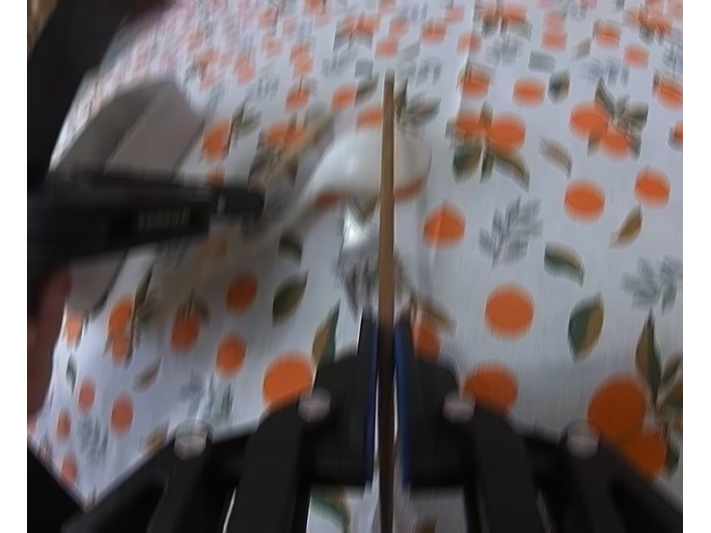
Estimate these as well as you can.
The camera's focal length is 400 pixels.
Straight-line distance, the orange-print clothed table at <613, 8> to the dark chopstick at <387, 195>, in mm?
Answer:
approximately 318 mm
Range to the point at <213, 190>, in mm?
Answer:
approximately 186 mm
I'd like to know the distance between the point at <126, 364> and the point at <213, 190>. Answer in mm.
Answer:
approximately 124 mm
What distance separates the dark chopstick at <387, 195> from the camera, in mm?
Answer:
approximately 156 mm
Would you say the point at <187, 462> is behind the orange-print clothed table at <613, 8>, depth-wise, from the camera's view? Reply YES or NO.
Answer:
NO
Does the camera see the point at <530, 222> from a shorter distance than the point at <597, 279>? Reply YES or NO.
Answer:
NO
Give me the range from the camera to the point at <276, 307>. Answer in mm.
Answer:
approximately 198 mm
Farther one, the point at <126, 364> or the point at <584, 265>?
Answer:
the point at <126, 364>
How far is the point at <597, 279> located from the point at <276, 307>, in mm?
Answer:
approximately 154 mm
